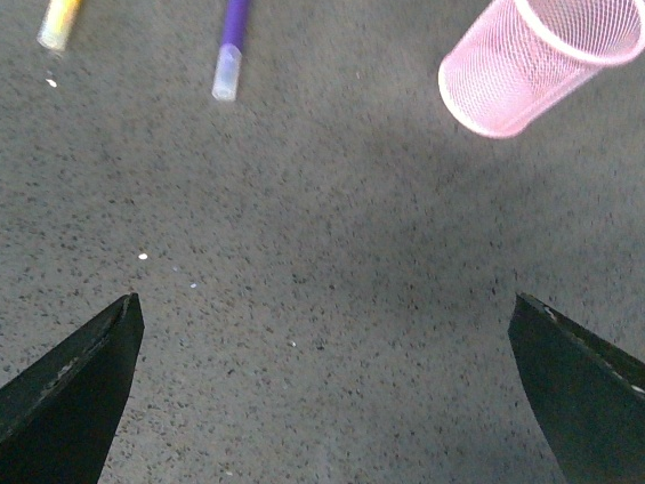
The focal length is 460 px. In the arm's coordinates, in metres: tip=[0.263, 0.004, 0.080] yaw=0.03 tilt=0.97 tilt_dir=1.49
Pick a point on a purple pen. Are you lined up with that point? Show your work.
Purple pen: at (238, 7)
Going straight down, the gripper lands at: (241, 380)
Offset right in the image ≈ -0.019 m
Offset up in the image ≈ 0.251 m
Image right, in the arm's axes = (cos(yaw), sin(yaw)) = (cos(0.03), sin(0.03)) = (1.000, 0.030)
Image up, in the arm's axes = (-sin(yaw), cos(yaw)) = (-0.030, 1.000)
Move = offset right · image right + offset up · image up = -0.019 · (1.000, 0.030) + 0.251 · (-0.030, 1.000) = (-0.027, 0.250) m
New position = tip + move = (0.263, 0.004) + (-0.027, 0.250) = (0.236, 0.254) m
Length of the move = √((-0.027)² + 0.250²) = 0.251 m
Lined up (within 0.02 m)? 0.251 ≥ 0.02, so no
